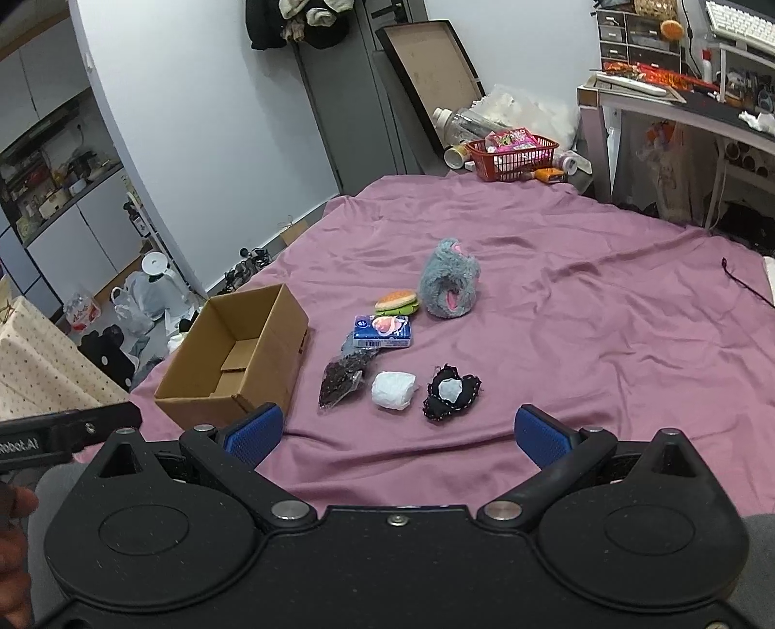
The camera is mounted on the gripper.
If the burger toy were picked up and set down at the red basket at (514, 155), which way would it have moved across the image: left or right? Answer in JSON.
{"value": "right"}
Moving the grey fuzzy plush so it sits at the red basket at (514, 155): farther from the camera, or closer to the camera? Answer in JSON.
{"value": "farther"}
If the burger toy is your reference, is the red basket at (514, 155) up or down in this image? Answer in JSON.
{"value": "up"}
How must the grey fuzzy plush at (448, 286) translate in the camera frame (left/right, up/down, forward/back) to arrive where the blue tissue pack at (383, 332) is? In inches, please. Use signs: + is left and down and forward. Answer in JSON.
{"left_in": 3.3, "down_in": 2.3, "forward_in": -0.5}
Please say whether the grey fuzzy plush is too wide for gripper fingers that open to 7 inches. Answer in JSON.
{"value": false}
